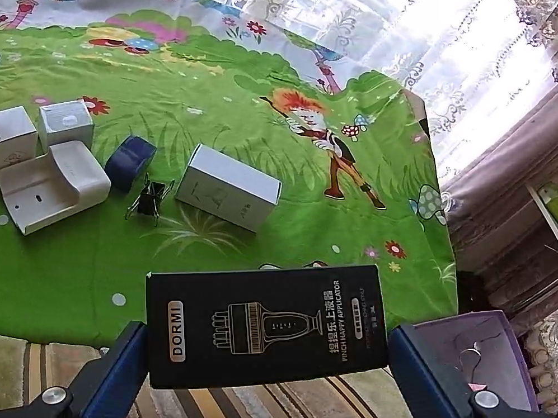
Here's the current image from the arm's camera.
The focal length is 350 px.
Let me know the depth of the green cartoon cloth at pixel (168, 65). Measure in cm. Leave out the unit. 44.3
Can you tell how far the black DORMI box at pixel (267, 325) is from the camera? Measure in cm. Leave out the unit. 10.8
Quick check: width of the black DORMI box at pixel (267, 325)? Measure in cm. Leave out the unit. 3.7
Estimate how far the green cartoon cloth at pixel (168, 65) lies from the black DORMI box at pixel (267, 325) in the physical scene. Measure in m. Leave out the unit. 0.455
